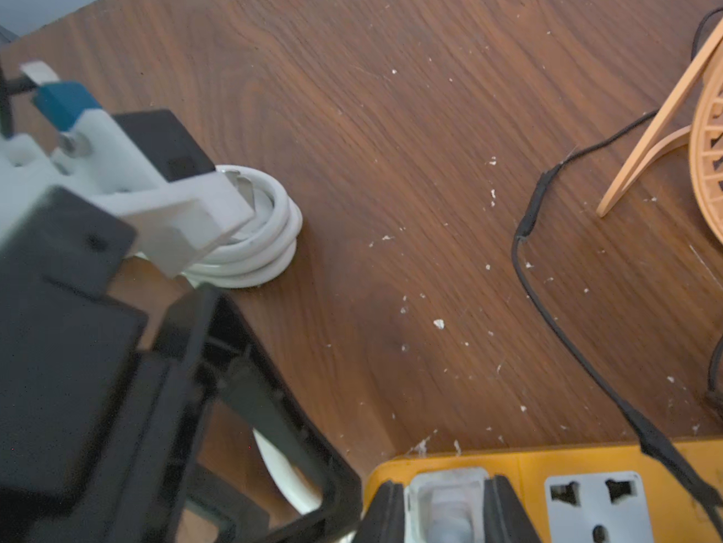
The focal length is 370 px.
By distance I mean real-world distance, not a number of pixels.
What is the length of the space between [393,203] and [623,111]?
141 mm

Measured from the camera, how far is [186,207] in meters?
0.136

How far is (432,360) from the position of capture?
17.1 cm

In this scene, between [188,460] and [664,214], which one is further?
[664,214]

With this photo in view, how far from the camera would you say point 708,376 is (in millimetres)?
135

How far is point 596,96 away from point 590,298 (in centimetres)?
11.9

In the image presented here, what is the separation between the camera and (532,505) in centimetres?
11.3

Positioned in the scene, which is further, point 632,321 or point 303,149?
point 303,149

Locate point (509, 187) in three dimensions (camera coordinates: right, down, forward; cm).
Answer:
(8.2, -4.3, 19.4)

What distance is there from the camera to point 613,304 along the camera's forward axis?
0.519ft

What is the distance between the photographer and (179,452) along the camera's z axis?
0.284 ft

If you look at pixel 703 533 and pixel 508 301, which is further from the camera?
pixel 508 301

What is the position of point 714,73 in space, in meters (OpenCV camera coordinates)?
(0.122, -0.064, 0.112)

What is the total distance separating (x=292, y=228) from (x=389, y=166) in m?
0.067

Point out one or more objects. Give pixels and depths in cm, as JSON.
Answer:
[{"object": "orange-yellow power strip", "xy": [590, 456], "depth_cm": 11.4}, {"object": "white plug", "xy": [449, 500], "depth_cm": 8.7}]

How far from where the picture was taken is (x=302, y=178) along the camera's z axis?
0.226 m

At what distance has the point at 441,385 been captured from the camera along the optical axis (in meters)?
0.165
